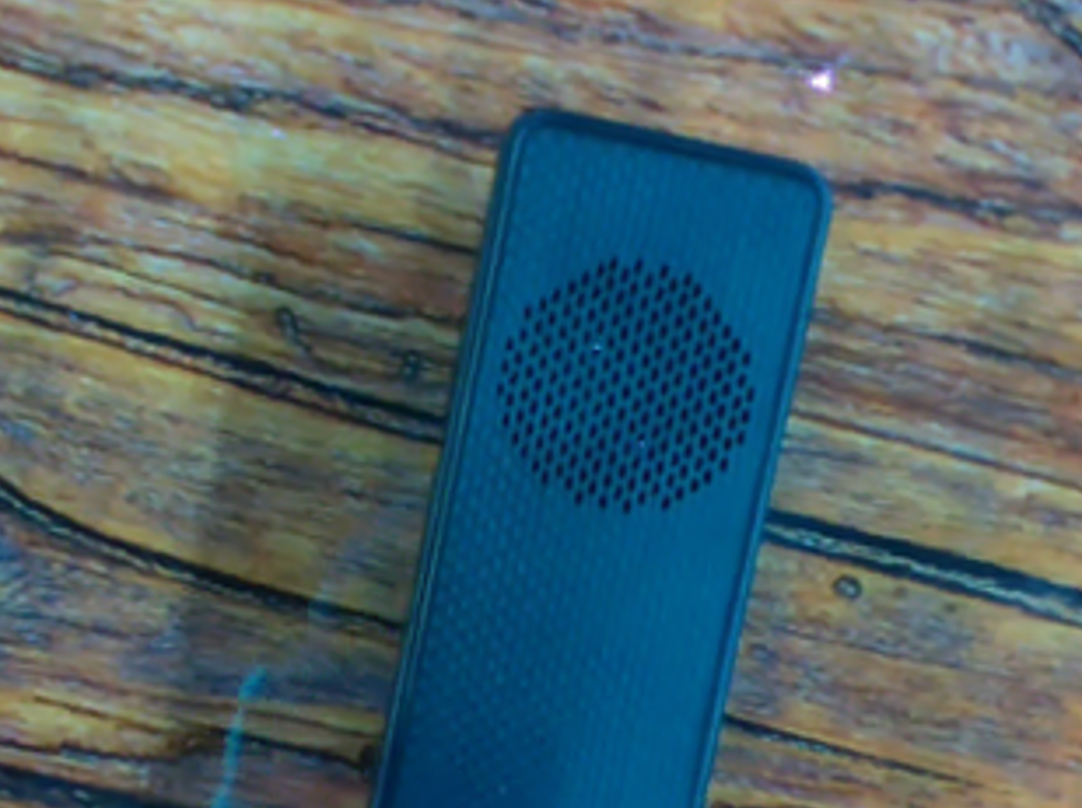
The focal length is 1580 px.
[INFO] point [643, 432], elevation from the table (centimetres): 5
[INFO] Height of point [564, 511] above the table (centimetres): 6
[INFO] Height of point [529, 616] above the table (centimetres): 6
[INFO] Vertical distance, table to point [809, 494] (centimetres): 0
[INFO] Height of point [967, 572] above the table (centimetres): 0
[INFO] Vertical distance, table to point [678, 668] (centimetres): 6
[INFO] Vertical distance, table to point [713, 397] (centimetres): 5
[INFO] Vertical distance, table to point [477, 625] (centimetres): 6
